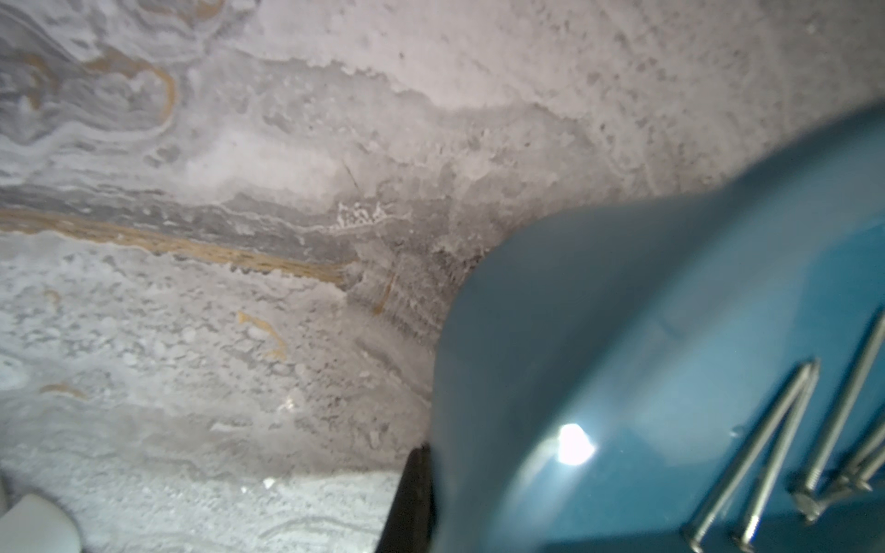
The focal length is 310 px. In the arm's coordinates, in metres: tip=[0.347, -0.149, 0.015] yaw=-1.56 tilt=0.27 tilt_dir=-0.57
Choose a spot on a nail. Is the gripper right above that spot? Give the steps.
Nail: pixel (696, 528)
Where the gripper would land: (435, 448)
Error right in the image ~ 0.100 m
Error up in the image ~ -0.042 m
Image right, in the arm's axes = (cos(yaw), sin(yaw)) = (cos(-1.56), sin(-1.56)) = (0.011, -1.000)
Image up, in the arm's axes = (-sin(yaw), cos(yaw)) = (1.000, 0.011)
Move = error right * image right + error up * image up = 0.100 * (0.011, -1.000) + (-0.042) * (1.000, 0.011) = (-0.041, -0.100) m
Goal = tip + move = (0.347, -0.149) + (-0.041, -0.100) = (0.306, -0.249) m
Distance to move = sqrt((-0.041)**2 + (-0.100)**2) = 0.108 m
Lined up (within 0.02 m)? 0.108 >= 0.02, so no
